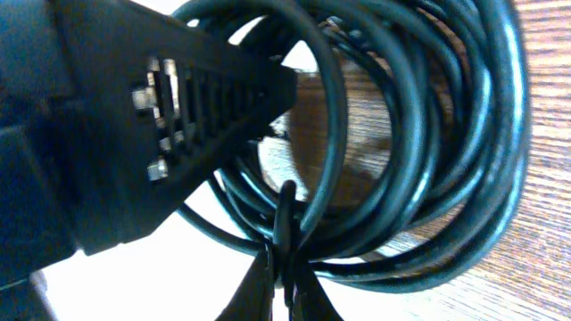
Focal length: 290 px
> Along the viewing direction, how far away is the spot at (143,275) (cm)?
About 25.5 centimeters.
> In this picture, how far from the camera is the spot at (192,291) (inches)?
About 7.9 inches.
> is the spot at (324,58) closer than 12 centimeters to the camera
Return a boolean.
True
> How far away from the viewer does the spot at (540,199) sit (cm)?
Somewhere near 7.9 centimeters.
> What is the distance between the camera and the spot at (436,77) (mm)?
I'd say 91 millimeters.
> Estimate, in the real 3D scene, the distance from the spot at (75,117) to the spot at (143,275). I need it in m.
0.246 meters
